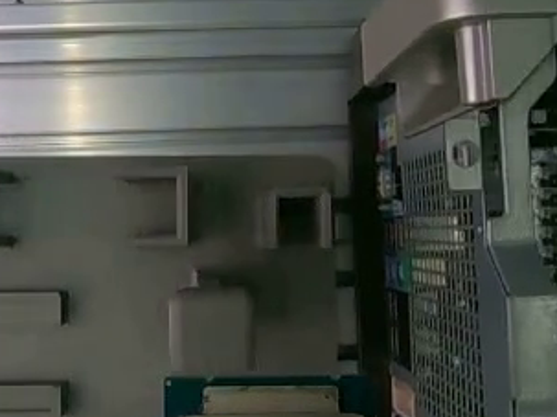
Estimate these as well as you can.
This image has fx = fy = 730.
Query: Along the viewing direction, how far away is the surface at column 276, row 171?
Result: About 39.1 centimetres.
Query: Tell me the distance between the camera and the surface at column 197, row 283.
Result: About 38.2 centimetres.
Query: Quick one: depth of the surface at column 543, row 131?
Result: About 38.9 centimetres.
Query: Need depth of the surface at column 102, row 50 from the camera.
Result: About 38.9 centimetres.
Query: Does the surface at column 127, row 285 fall at a range of less than 24 centimetres from the camera? (Y/N)
Result: N.
Query: What's the depth of the surface at column 225, row 129 in this frame?
Result: About 39.5 centimetres.
Query: How far is the surface at column 230, row 19 from where the picture was taken?
Result: About 39.6 centimetres.
Query: How far are the surface at column 225, row 129 and the surface at column 127, row 285 from each other?
Result: About 9.8 centimetres.
